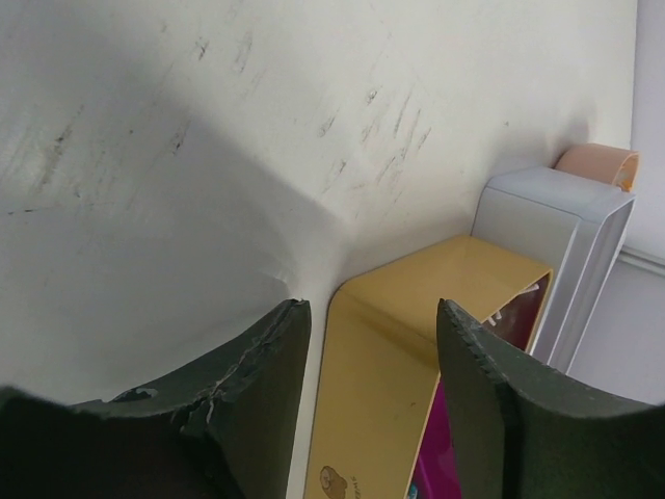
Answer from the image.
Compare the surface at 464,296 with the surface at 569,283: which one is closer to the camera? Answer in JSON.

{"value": "surface at 464,296"}

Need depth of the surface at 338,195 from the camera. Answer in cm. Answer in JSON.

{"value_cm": 16}

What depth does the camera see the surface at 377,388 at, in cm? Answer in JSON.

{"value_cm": 16}

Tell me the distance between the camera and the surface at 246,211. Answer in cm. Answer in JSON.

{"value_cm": 13}

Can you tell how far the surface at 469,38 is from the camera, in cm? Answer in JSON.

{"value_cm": 18}

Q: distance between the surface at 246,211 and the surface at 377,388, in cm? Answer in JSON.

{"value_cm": 8}

